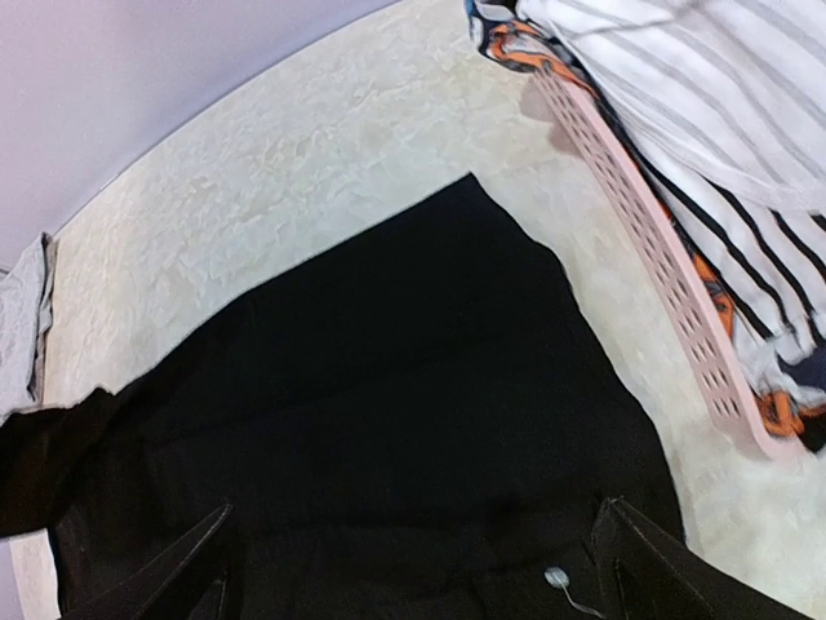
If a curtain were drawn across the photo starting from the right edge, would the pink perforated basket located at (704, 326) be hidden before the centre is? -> yes
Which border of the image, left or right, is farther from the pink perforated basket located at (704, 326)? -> left
